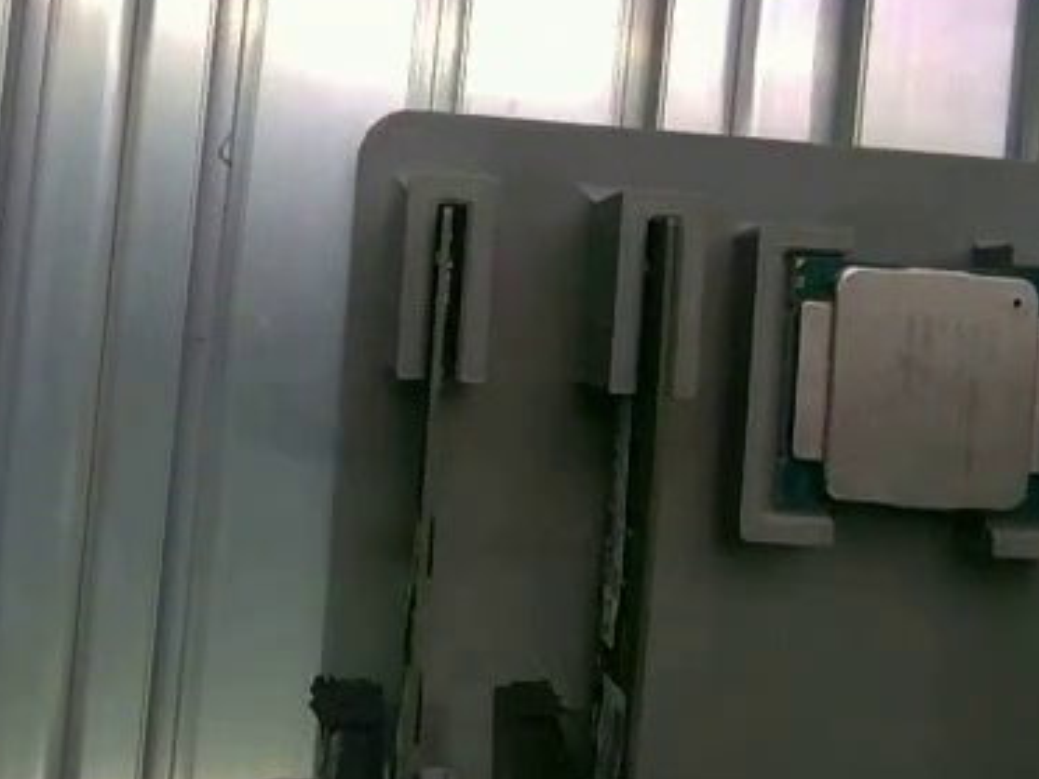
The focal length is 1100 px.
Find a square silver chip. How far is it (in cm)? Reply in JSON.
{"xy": [937, 347], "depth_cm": 19.7}
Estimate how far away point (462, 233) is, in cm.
18.8
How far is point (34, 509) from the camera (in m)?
0.21
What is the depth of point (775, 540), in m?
0.20
